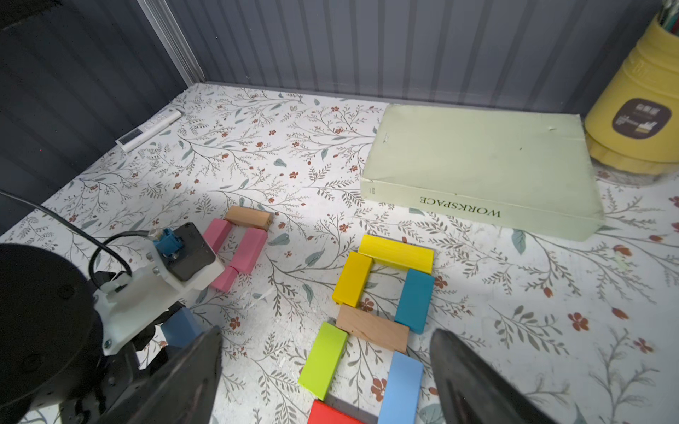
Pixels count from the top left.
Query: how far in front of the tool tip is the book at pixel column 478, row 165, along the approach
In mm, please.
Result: Roughly 251 millimeters ahead of the tips.
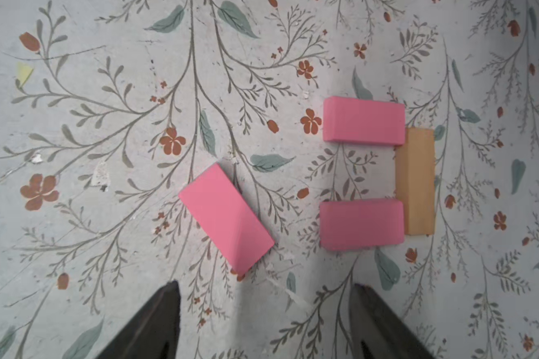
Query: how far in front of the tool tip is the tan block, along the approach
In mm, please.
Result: Roughly 111 millimeters ahead of the tips.
